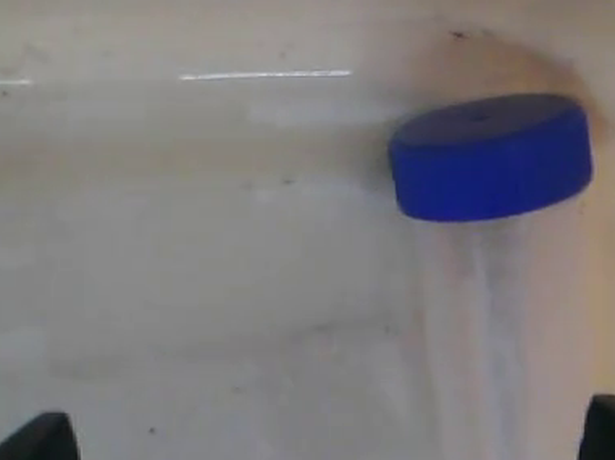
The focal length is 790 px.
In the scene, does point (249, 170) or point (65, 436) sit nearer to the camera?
point (65, 436)

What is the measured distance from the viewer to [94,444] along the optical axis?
15.3 centimetres

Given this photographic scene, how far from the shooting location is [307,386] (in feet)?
0.51

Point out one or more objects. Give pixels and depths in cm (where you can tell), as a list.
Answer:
- clear capped tube (509, 414)
- blue cap (493, 157): 12.1 cm
- bin floor (139, 302): 14.9 cm

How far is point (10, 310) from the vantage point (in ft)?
0.48

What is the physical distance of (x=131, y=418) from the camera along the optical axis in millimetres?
153

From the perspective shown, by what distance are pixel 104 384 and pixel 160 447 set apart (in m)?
0.02

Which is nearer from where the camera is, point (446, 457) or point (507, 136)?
point (507, 136)

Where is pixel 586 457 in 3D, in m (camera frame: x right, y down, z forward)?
(0.041, 0.033, 0.115)

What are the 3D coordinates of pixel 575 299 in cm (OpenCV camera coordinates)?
(5.2, 1.3, 15.3)

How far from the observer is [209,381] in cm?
15.3

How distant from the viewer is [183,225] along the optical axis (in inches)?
5.77

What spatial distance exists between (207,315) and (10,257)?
0.120 ft

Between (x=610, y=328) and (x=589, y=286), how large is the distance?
0.40 inches

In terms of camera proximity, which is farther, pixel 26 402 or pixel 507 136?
pixel 26 402

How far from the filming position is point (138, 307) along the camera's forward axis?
0.15m

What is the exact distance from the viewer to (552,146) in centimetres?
12.2
